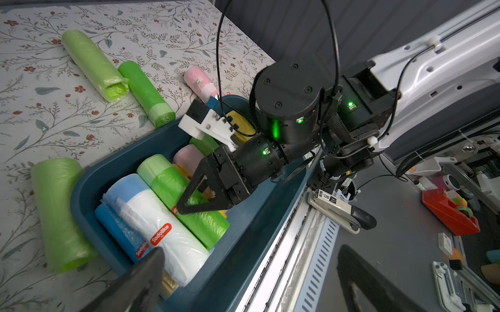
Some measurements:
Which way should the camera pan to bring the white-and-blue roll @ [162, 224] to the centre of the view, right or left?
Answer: Left
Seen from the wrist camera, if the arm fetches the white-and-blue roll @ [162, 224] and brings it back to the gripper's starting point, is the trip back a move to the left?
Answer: No
